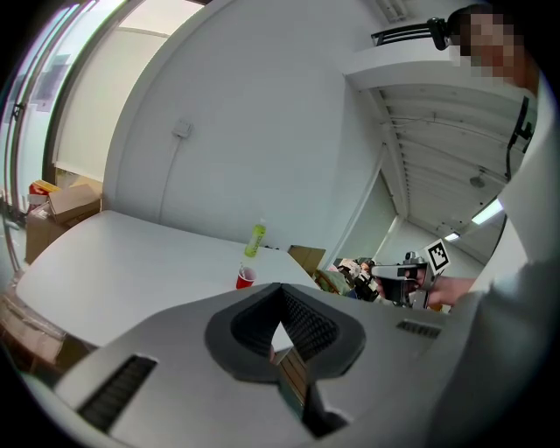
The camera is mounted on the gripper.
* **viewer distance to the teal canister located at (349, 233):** not in this picture
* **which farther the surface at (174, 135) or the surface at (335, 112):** the surface at (335, 112)
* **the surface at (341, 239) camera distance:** 1755 mm
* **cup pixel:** (245, 278)
